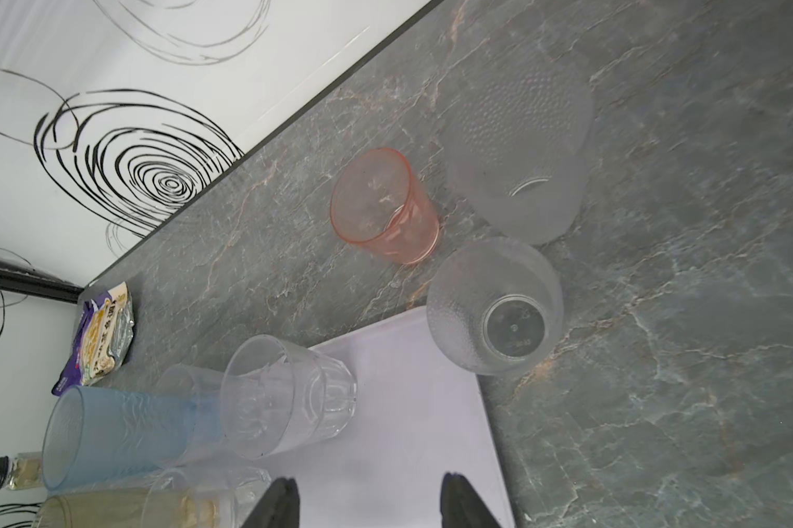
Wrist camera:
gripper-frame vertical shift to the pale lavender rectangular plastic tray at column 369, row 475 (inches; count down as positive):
6.7
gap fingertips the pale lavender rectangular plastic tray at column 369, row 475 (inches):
8.6
